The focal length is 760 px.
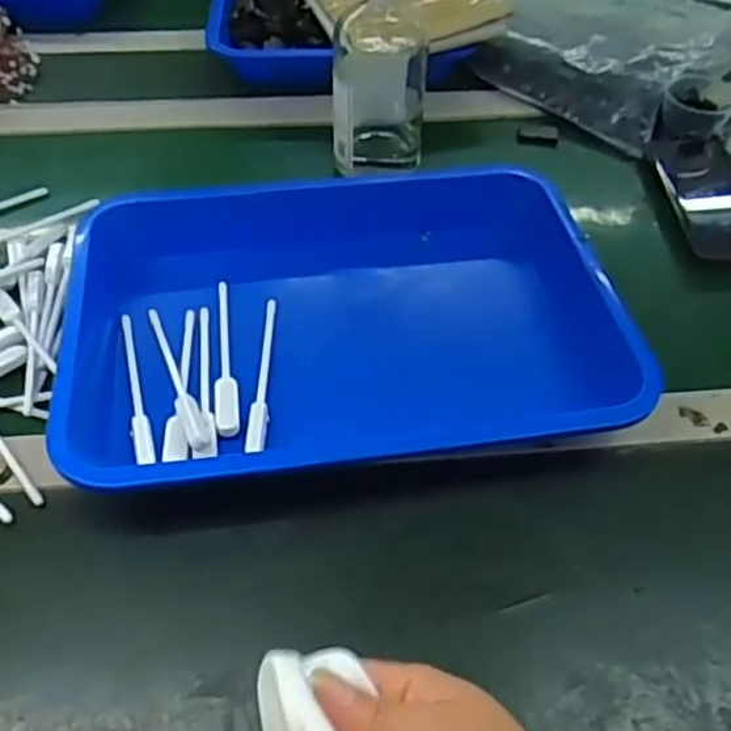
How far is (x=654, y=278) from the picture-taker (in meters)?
0.631

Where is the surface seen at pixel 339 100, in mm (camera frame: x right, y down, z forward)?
(-21, -222, 637)

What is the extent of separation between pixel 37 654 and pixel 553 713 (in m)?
0.270

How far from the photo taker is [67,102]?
0.753 meters

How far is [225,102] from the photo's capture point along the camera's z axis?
0.777 metres

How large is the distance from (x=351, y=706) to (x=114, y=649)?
16.4cm

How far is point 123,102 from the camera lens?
30.10 inches

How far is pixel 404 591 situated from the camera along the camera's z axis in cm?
43.4

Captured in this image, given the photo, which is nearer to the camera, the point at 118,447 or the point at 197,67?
the point at 118,447

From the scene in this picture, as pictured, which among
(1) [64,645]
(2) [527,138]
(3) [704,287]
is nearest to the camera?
(1) [64,645]

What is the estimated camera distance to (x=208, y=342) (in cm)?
52.9

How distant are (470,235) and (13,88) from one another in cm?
47.0

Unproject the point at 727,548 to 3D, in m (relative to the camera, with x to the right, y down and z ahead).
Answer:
(0.211, 0.106, 0.443)

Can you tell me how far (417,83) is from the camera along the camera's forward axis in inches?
25.33

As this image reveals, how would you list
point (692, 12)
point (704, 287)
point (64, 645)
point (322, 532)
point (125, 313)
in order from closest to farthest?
1. point (64, 645)
2. point (322, 532)
3. point (125, 313)
4. point (704, 287)
5. point (692, 12)

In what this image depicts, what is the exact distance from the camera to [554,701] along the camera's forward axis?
395 mm

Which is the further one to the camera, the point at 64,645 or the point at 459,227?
the point at 459,227

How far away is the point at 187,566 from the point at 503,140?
19.93 inches

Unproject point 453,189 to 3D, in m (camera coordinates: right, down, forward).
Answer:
(0.071, -0.142, 0.613)

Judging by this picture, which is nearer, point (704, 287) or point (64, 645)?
point (64, 645)

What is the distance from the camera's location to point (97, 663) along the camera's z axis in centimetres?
40.1

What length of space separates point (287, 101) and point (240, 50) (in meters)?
0.066

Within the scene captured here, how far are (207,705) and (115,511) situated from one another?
13.5 cm
